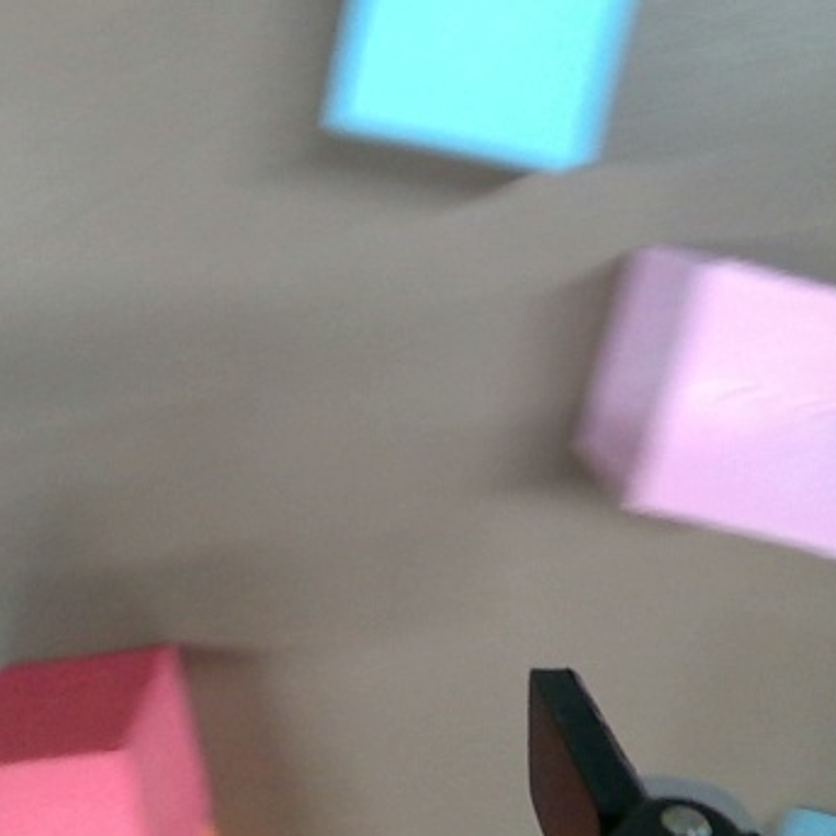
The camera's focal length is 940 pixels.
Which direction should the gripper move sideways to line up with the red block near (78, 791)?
left
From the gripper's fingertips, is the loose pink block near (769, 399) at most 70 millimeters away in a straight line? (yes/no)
No
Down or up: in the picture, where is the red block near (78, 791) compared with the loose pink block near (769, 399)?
down
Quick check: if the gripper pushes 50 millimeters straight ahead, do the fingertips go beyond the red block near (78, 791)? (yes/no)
No
